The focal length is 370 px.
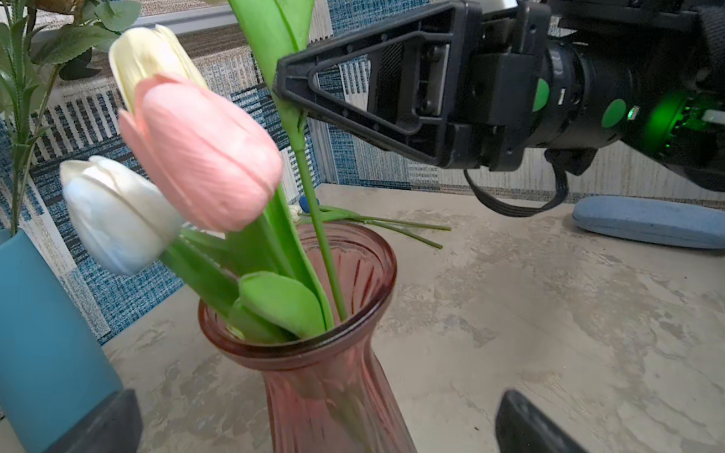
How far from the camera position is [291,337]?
154 mm

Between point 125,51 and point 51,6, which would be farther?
point 51,6

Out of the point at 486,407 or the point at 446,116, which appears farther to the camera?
the point at 486,407

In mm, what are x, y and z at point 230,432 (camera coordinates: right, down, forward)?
(-133, 190, 368)

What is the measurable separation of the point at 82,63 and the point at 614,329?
2.027ft

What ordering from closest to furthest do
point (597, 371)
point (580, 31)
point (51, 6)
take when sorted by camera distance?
point (580, 31), point (51, 6), point (597, 371)

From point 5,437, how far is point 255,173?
543 mm

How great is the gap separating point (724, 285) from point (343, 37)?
1.626 feet

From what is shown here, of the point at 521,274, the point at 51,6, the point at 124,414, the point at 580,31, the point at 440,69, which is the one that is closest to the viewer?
the point at 124,414

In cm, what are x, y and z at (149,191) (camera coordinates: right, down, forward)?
(-7.8, -1.2, 12.6)

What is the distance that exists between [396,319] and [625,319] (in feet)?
0.757

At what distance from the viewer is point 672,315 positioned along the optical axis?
1.385 ft

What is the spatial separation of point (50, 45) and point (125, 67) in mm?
314

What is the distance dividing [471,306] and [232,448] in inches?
11.72

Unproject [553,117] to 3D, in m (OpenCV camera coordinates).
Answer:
(0.097, -0.054, 0.204)

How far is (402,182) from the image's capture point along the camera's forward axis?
859mm

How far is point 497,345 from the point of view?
1.373ft

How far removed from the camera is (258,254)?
0.501 ft

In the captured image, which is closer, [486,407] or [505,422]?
[505,422]

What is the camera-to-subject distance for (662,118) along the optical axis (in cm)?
21.9

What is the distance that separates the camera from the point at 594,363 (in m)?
0.387

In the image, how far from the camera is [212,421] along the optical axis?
38.1 centimetres

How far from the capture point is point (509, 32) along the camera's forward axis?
157 mm
